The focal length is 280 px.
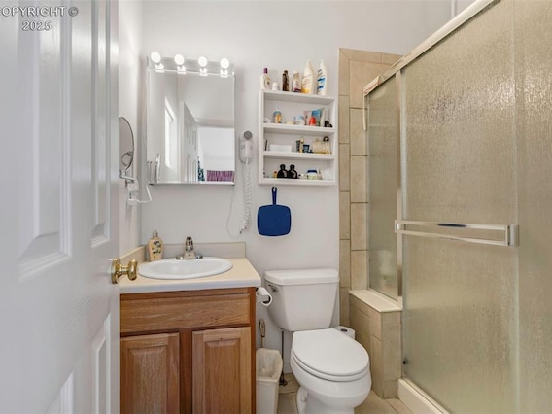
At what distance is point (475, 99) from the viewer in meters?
1.25

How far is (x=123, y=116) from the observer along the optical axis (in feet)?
4.66

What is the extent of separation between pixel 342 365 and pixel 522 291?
759 millimetres

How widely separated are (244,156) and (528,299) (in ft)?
4.99

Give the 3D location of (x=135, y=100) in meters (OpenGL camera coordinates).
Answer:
(-0.84, 0.63, -1.64)

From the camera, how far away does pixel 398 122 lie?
1754mm

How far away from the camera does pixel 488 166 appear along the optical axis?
1193 mm

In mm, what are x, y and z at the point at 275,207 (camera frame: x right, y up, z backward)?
(-6, -4, -1846)

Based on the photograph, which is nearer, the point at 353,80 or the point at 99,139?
the point at 99,139

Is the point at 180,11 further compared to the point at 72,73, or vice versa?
the point at 180,11

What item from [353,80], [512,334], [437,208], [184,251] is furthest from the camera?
[353,80]

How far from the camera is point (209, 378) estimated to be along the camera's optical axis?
1230mm

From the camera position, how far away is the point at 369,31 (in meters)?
2.11

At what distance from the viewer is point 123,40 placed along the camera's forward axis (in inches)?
55.5

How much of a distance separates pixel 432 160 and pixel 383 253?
70 centimetres

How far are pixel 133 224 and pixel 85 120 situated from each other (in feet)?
3.98

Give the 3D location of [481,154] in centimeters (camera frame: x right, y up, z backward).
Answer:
(87, 23, -122)

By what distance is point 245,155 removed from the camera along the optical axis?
182cm

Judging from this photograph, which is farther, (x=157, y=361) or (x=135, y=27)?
(x=135, y=27)

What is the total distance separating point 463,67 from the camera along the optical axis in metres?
1.32

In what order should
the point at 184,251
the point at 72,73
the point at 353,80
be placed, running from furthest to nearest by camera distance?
the point at 353,80, the point at 184,251, the point at 72,73

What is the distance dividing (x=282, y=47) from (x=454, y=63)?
1088mm

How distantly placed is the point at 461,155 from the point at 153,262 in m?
1.64
